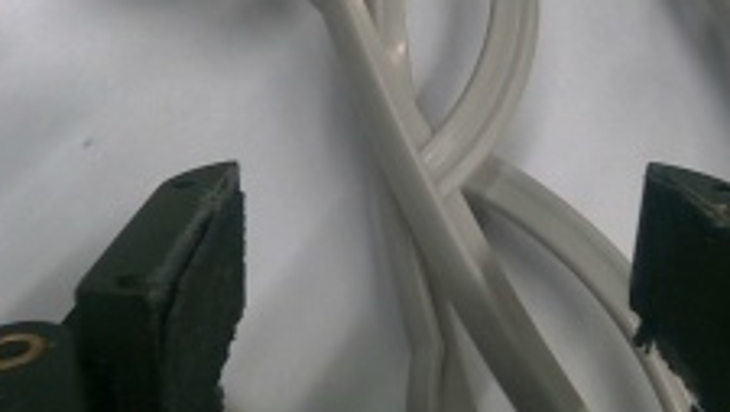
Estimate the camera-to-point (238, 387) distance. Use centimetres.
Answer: 12.2
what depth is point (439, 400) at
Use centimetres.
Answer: 11.8
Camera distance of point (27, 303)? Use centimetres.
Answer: 12.2
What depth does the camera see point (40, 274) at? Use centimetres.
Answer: 12.4
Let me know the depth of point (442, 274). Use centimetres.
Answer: 12.7
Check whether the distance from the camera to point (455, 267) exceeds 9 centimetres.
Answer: yes
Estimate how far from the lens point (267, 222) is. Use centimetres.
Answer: 13.4
